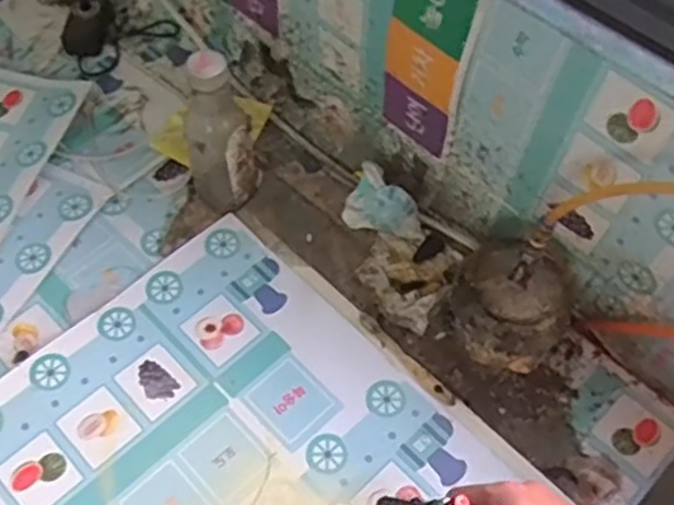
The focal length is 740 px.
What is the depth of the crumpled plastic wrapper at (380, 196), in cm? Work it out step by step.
Edges: (341, 213), (418, 213)
Actual size ≈ 8.6 cm
Size in the image = 418 − 341 = 77 px
Distance from the camera = focal length × actual size ÷ size in the image = 740 × 8.6 ÷ 77 = 82.6 cm
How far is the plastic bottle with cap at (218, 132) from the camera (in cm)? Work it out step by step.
Edges: (199, 49), (234, 210)
Actual size ≈ 17.6 cm
Size in the image = √((234 − 199)² + (210 − 49)²) = 165 px
Distance from the camera = focal length × actual size ÷ size in the image = 740 × 17.6 ÷ 165 = 78.9 cm
